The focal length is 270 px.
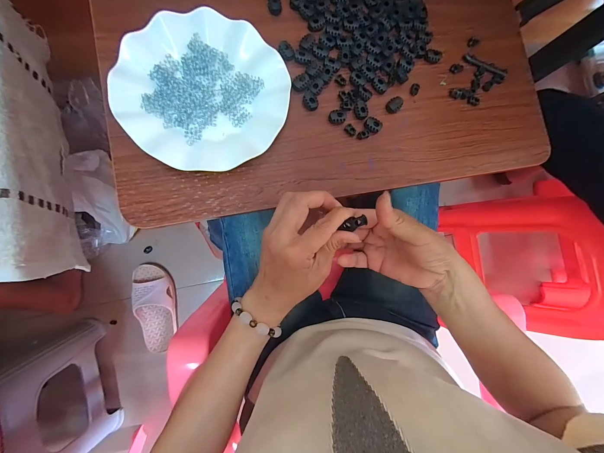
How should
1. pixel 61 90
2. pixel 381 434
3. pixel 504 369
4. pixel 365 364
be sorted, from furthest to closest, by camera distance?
pixel 61 90 → pixel 504 369 → pixel 365 364 → pixel 381 434

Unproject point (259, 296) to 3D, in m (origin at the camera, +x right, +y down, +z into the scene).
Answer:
(-0.043, 0.072, 0.273)

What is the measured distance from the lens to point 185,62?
1.003 ft

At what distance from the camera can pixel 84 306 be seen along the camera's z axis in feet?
2.325

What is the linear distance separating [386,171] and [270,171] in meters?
0.149

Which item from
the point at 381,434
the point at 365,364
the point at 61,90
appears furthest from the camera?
the point at 61,90

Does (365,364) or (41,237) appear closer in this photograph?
(365,364)

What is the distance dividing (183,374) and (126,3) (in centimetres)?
45.0

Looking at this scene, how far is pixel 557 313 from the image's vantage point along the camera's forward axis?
1.967ft

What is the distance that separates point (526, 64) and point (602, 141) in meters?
0.231

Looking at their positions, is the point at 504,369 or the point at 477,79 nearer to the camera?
the point at 504,369

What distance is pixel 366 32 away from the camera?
350 millimetres

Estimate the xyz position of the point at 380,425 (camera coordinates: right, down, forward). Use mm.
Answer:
(54, 138, 185)

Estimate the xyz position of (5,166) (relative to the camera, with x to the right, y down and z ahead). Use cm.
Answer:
(-33.4, -6.7, 29.9)

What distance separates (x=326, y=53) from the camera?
0.339m

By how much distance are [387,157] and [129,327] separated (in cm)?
81.2

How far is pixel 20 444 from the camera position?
468mm

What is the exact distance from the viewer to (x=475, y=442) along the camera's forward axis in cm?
16.6

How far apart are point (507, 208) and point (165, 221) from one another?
2.776 ft

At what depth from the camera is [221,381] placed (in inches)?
10.66

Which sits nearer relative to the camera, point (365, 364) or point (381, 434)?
point (381, 434)

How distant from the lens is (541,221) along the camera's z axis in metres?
0.632

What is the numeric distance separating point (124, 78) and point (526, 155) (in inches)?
20.45
